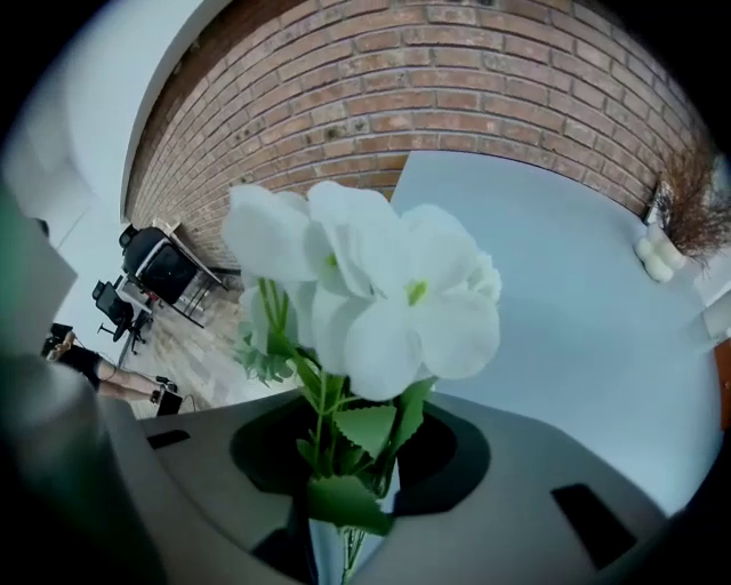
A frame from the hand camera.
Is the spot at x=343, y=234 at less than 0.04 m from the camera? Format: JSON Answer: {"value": false}
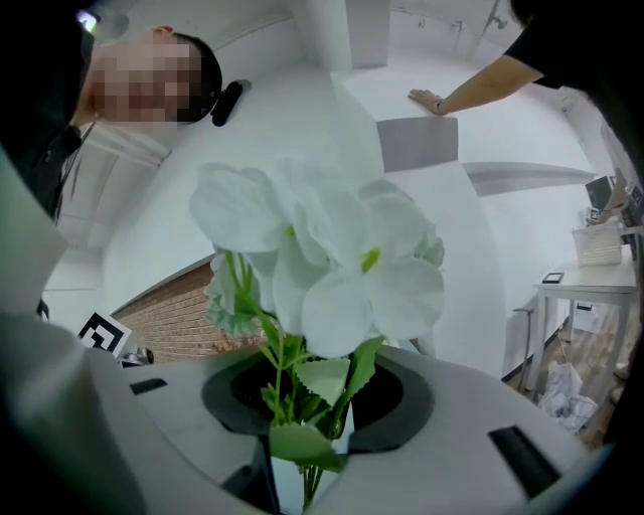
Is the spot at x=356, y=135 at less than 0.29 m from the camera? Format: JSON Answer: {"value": false}
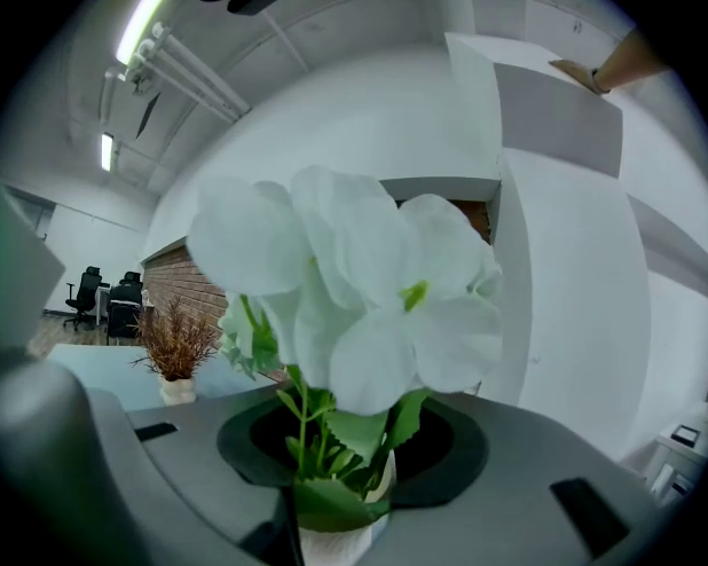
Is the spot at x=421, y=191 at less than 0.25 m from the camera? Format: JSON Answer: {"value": false}
